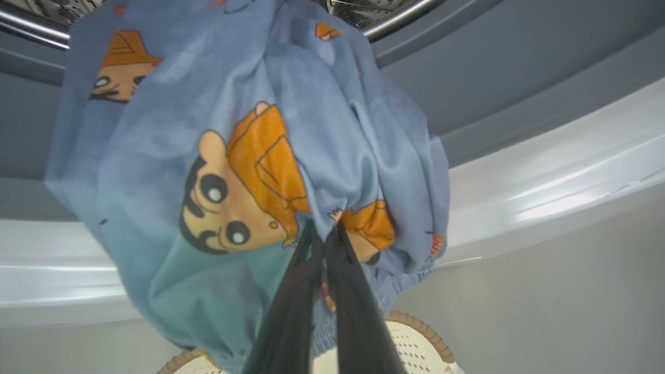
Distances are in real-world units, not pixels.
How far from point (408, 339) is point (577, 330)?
31.0 centimetres

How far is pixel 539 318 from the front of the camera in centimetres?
34.5

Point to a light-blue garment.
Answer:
(249, 156)

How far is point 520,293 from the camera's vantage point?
0.359 metres

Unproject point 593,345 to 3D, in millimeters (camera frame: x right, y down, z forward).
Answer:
(370, 232, 331)

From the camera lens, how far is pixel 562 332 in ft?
1.109

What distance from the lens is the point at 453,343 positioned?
32.8 cm

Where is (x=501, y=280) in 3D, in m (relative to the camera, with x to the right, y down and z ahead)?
(0.251, 0.146, 0.367)

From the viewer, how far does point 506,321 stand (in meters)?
0.342

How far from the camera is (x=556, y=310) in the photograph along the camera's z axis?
351 millimetres

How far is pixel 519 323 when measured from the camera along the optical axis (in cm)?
34.1

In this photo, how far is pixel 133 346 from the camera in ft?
1.009

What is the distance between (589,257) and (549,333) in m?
0.155
